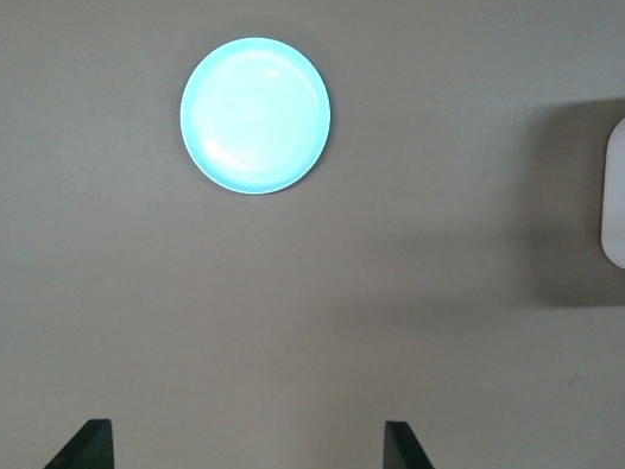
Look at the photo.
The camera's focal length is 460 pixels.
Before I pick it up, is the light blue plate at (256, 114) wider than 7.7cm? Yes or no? Yes.
